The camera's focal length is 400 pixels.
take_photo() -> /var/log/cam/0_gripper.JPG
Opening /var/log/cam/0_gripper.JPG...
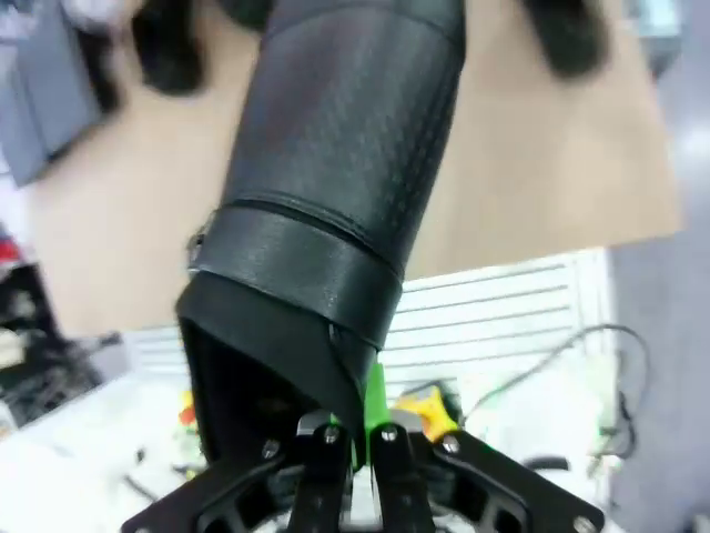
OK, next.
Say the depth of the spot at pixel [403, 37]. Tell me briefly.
0.115m from the camera.

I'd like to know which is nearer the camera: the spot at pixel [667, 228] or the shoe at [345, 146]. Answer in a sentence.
The shoe at [345, 146] is nearer.

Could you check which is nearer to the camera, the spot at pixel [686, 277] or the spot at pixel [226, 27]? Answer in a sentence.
The spot at pixel [226, 27] is the nearer one.

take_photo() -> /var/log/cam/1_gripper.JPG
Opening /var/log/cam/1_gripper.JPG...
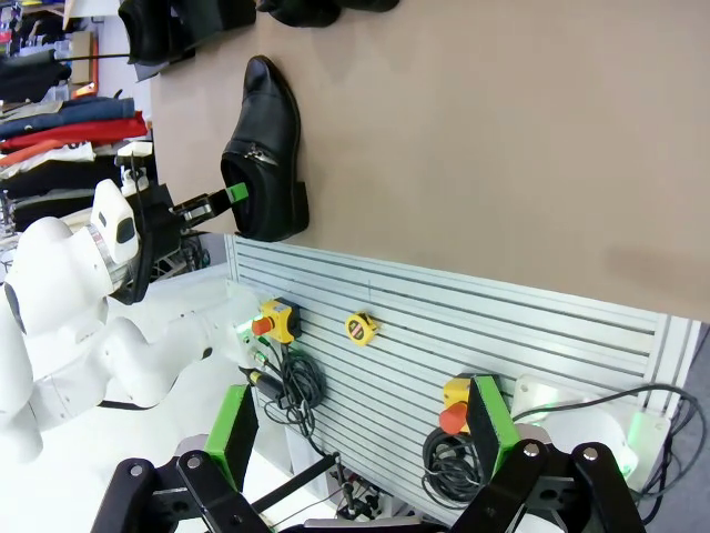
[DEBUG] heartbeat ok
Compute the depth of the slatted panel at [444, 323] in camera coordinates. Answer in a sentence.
I'd estimate 0.627m.

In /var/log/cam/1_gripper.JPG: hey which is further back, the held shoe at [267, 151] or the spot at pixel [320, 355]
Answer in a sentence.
The spot at pixel [320, 355] is further.

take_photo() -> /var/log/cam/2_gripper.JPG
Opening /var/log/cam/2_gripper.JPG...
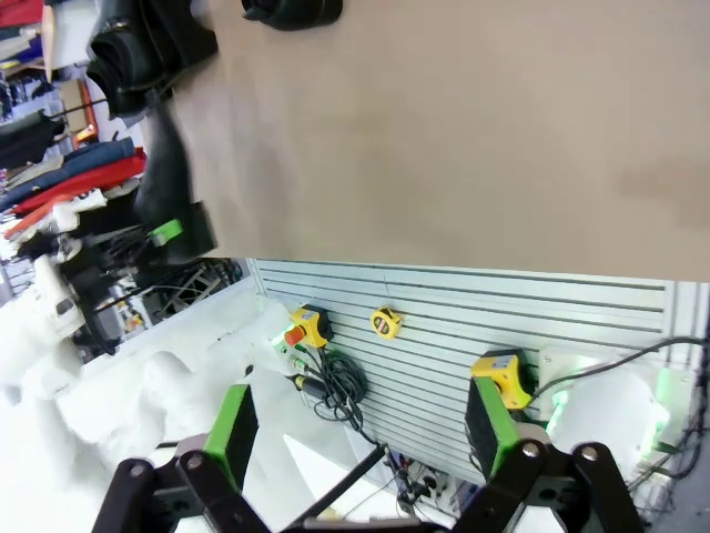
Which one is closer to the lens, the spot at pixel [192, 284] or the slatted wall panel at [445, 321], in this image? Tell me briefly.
the slatted wall panel at [445, 321]

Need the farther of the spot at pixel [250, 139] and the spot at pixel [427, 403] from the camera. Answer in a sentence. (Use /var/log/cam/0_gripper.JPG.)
The farther one is the spot at pixel [427, 403].

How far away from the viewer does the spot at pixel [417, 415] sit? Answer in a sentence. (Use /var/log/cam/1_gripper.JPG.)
I'd say 0.722m.

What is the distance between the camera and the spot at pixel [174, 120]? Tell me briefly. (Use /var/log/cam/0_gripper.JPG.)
0.511m from the camera.

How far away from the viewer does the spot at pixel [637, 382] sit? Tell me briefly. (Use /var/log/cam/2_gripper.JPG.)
Depth: 0.428m.

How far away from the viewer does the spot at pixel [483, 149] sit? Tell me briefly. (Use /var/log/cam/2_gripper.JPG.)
0.348m or so.

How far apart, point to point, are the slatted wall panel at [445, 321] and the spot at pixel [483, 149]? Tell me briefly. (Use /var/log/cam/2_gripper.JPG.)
Around 0.384m, point to point.

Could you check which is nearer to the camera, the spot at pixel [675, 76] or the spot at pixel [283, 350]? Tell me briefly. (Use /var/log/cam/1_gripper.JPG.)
the spot at pixel [675, 76]

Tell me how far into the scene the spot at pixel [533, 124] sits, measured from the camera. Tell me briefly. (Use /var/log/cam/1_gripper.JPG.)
0.323m, roughly.

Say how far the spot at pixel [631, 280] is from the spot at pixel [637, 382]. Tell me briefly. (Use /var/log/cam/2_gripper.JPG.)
About 0.142m apart.

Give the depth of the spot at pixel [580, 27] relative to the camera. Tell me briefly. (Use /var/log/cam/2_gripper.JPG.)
Roughly 0.232m from the viewpoint.

